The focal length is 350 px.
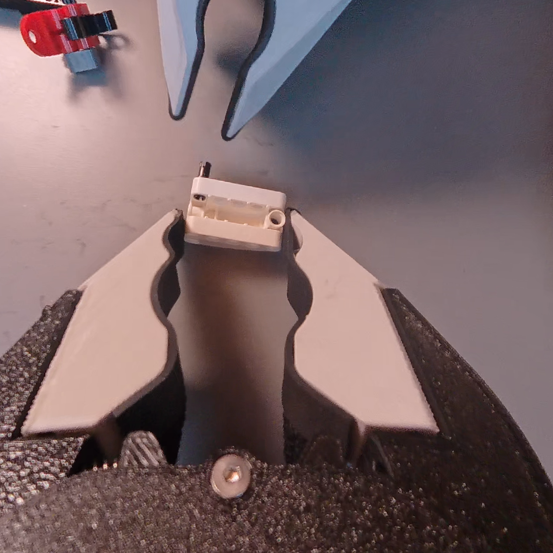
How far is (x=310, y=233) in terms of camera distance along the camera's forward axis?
120 millimetres

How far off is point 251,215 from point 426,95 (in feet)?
0.364

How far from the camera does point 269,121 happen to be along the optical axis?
0.163m

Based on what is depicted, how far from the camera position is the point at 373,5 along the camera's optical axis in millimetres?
183

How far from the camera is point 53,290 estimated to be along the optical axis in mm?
136

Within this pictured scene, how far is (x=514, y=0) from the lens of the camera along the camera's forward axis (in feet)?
0.643

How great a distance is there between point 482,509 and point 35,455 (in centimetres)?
7.0

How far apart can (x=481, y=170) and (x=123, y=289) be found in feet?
0.557

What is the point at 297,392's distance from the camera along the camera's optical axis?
77 mm

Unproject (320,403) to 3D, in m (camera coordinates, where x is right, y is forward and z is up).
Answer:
(0.008, 0.072, -0.024)

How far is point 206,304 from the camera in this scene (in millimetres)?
145

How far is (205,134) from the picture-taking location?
0.517ft

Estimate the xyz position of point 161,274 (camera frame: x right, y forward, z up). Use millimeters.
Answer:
(-33, 97, 1)

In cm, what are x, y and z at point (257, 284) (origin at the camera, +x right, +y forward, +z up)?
(-1.0, 15.0, -0.3)

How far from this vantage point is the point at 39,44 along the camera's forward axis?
5.27 inches
